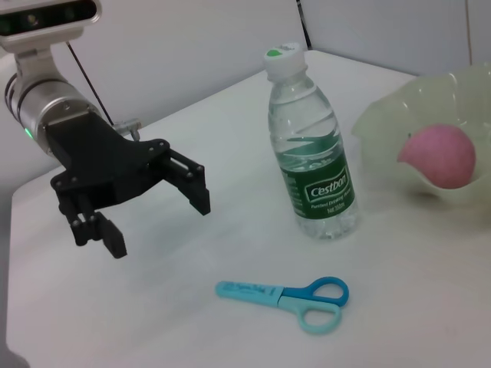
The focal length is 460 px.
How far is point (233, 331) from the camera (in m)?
0.38
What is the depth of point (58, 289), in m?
0.50
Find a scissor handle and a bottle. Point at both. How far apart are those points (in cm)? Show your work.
Scissor handle: pixel (297, 306), depth ≈ 37.4 cm
Bottle: pixel (304, 128), depth ≈ 37.6 cm
Difference in the image plane ≈ 14.3 cm
Depth difference = 37.6 − 37.4 = 0.2 cm
Distance = √(difference in the image plane² + depth difference²) = √(14.3² + 0.2²) = 14.3 cm
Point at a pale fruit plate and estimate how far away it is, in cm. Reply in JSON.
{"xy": [456, 99], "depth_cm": 51.3}
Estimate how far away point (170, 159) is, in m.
0.37
